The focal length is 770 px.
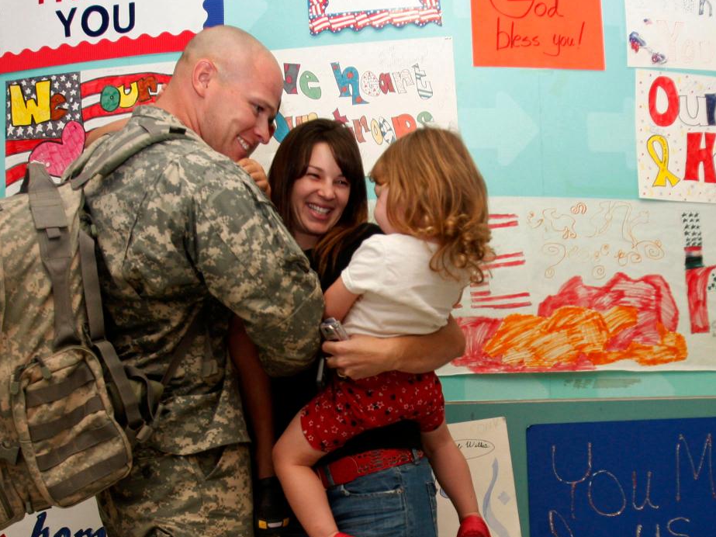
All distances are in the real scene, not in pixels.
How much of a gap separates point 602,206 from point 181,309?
134 cm

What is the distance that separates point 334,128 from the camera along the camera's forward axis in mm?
1834

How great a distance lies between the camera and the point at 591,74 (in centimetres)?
228

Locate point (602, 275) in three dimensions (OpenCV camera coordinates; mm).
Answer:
(719, 21, 2220)

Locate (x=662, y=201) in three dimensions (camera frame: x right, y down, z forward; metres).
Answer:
(0.91, -0.20, 2.25)

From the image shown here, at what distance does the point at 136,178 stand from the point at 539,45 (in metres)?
1.37

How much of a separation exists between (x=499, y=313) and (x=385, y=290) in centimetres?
83

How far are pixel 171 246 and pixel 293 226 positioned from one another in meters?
0.48

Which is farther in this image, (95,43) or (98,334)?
(95,43)

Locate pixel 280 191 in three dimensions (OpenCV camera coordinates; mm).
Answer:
(-178, -178, 1816)

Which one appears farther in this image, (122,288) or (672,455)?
(672,455)

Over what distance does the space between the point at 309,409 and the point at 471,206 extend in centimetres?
50

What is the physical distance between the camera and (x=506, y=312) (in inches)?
86.2

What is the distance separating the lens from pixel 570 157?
2.25 m

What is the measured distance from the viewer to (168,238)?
1.36m

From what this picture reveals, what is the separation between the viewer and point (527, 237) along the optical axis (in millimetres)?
2219

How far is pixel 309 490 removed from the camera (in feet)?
4.76

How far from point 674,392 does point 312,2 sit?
1.56m

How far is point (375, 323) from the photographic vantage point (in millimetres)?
1498

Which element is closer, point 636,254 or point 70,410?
point 70,410

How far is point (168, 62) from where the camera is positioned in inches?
90.7
